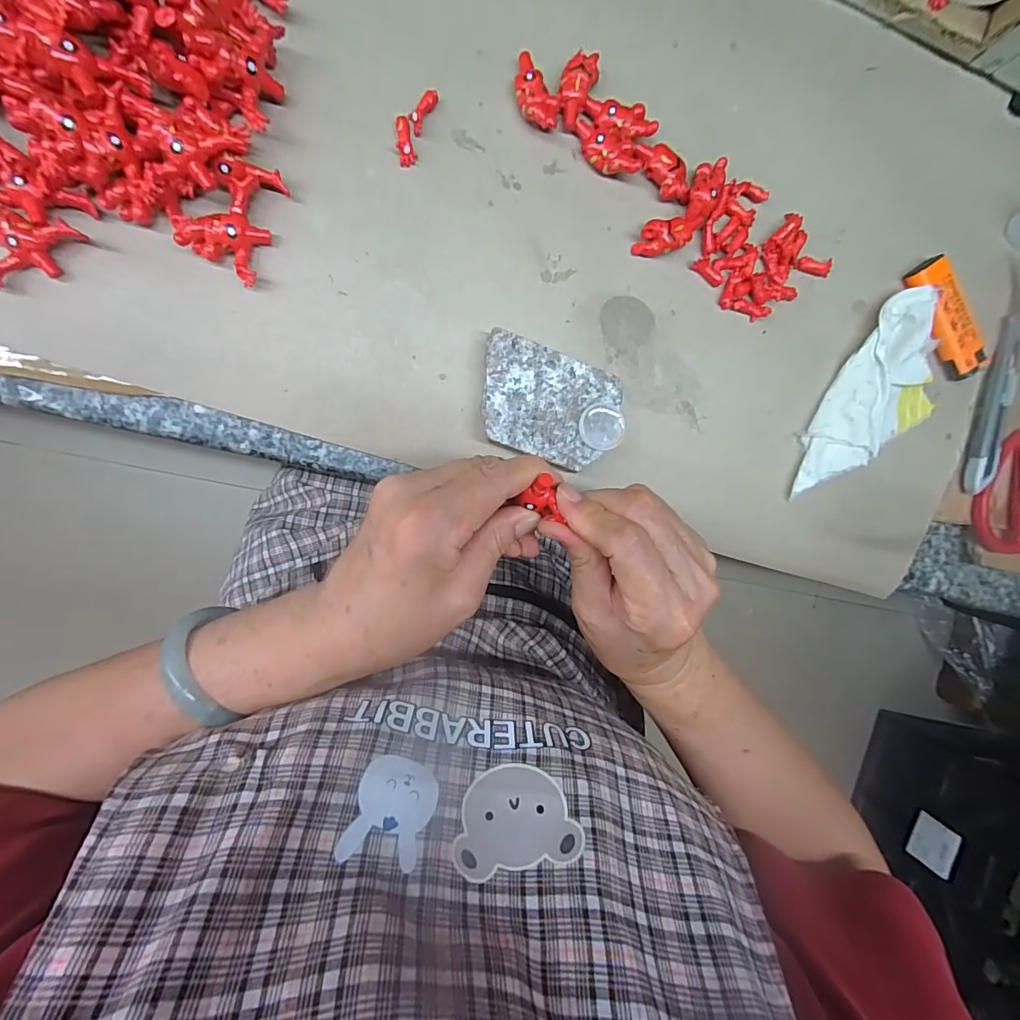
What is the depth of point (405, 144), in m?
0.25
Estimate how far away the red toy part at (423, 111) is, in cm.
25.3
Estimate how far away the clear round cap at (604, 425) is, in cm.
27.1
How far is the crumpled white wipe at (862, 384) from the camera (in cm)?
30.8
